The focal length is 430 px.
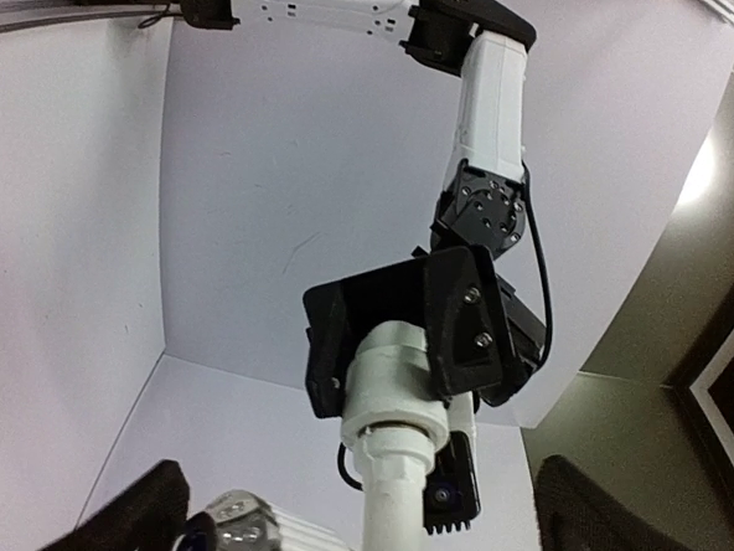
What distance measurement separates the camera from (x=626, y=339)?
1.344 metres

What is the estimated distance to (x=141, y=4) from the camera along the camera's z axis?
1.308 ft

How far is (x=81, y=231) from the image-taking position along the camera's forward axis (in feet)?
1.558

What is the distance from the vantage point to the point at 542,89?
0.607m

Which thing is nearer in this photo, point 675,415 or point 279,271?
point 279,271

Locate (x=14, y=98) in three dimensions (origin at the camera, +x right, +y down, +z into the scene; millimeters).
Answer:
(-331, -165, 282)

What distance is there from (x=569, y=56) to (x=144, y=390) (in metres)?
1.051

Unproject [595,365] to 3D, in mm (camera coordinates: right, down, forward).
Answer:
(847, 335, 1409)

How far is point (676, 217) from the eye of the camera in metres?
1.096

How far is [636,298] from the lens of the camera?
1.252 m

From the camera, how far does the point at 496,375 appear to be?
17.7 cm

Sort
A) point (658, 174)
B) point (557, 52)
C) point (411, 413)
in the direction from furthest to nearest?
point (658, 174) → point (557, 52) → point (411, 413)

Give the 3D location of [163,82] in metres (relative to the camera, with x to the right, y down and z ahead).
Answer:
(-0.330, -0.312, 0.591)

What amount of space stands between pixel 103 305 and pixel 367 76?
54.3 centimetres

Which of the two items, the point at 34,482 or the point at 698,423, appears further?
the point at 698,423

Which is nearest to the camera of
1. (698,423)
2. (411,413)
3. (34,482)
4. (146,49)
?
(411,413)

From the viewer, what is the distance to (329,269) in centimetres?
80.7

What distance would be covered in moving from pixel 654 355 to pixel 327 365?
1.695 meters

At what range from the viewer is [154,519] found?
76 millimetres

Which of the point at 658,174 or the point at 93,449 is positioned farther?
the point at 658,174

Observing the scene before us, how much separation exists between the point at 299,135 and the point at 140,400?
0.648 metres

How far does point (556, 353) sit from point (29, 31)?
3.454ft

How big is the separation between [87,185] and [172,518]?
20.58 inches
